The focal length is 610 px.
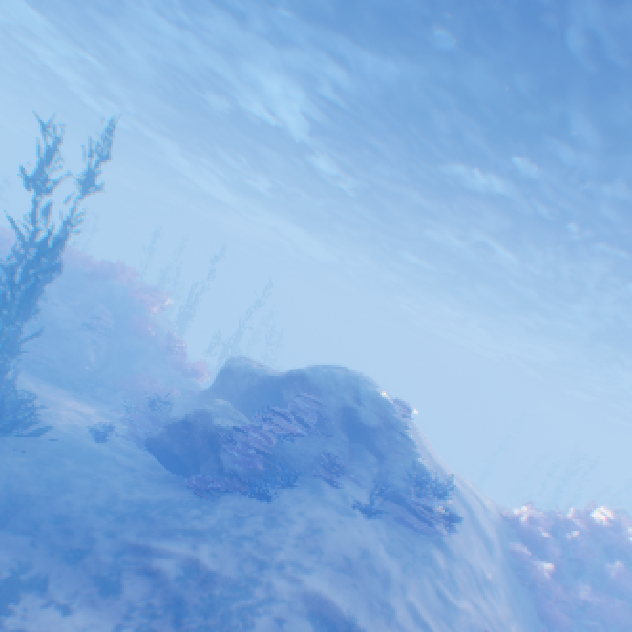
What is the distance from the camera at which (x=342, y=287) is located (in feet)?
218

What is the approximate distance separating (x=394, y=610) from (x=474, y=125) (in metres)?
14.4

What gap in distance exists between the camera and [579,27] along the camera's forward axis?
555 inches

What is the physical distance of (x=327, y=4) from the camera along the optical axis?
17.4 metres

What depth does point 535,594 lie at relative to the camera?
1501 cm

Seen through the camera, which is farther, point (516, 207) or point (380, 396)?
point (516, 207)

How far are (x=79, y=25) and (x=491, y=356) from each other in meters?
47.6

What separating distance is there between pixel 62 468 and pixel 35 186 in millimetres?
6565

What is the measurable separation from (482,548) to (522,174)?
12.3 meters

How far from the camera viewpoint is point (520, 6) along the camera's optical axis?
46.9ft

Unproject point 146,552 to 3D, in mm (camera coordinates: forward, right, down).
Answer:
(9748, -2939, 4090)

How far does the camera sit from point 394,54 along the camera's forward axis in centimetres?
1817

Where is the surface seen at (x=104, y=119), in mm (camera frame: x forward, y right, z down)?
(42686, -14505, -12873)

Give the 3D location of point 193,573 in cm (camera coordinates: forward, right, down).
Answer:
(945, -204, 430)

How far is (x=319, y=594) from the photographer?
9717 millimetres

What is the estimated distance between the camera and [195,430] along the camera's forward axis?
43.3 feet

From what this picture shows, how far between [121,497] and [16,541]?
251cm

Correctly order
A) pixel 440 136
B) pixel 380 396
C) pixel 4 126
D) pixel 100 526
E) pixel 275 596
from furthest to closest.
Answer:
pixel 4 126
pixel 440 136
pixel 380 396
pixel 100 526
pixel 275 596

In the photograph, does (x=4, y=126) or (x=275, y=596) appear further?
(x=4, y=126)

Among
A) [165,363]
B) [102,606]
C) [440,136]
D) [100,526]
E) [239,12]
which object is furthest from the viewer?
[165,363]

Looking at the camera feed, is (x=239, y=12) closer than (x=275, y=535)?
No

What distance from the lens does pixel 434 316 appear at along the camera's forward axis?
5611 centimetres

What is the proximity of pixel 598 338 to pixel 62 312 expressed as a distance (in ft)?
95.9
